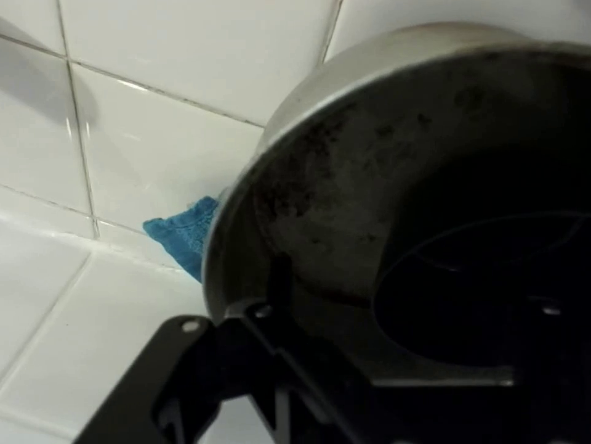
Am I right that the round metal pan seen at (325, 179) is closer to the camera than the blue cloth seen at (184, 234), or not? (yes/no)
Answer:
Yes.
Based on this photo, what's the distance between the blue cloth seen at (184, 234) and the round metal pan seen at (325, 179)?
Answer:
9.0 centimeters.
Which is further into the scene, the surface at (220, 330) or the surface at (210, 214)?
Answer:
The surface at (210, 214).
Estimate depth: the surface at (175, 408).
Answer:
8.9 centimeters.
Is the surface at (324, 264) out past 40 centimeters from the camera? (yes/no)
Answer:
No.
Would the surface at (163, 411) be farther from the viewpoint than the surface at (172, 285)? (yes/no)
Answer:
No.
